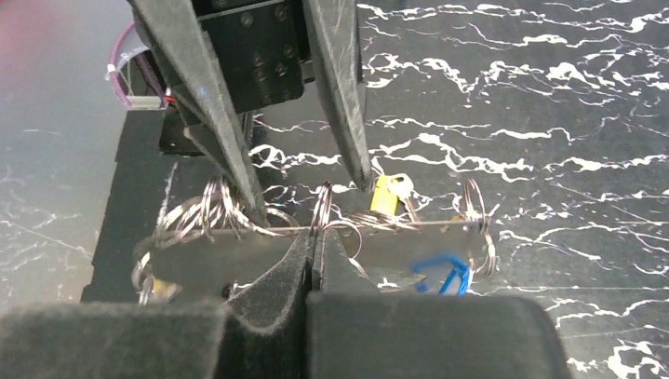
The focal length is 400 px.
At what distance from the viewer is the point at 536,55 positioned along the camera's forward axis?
47.4 centimetres

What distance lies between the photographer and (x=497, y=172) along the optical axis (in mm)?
400

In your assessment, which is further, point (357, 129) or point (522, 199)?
point (522, 199)

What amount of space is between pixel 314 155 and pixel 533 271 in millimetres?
230

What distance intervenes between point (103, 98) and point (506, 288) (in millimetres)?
453

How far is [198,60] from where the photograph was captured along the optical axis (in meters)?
0.141

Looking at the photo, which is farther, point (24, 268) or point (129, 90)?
point (129, 90)

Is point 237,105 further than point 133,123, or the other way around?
point 133,123

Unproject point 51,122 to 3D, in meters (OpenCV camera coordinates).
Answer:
(-0.300, -0.071, 0.426)

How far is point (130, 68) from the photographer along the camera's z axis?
460 mm

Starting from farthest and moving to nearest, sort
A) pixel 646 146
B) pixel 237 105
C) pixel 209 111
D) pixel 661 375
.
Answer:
pixel 646 146 > pixel 661 375 > pixel 237 105 > pixel 209 111

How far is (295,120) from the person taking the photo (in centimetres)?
42.8

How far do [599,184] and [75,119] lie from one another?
0.544 meters

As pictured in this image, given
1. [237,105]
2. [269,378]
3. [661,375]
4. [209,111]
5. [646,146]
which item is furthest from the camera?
[646,146]

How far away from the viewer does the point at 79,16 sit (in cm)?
50.1

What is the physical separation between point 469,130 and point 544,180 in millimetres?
89

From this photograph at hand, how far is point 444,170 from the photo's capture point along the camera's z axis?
40.1 centimetres

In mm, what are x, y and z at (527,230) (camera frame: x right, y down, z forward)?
(179, 38, 372)

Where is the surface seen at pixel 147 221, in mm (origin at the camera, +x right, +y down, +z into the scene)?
(-173, 29, 373)

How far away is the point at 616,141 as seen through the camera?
0.419 meters

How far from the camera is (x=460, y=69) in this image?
46.3 cm

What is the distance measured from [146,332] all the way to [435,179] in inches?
15.07

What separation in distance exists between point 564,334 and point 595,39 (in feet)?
1.203
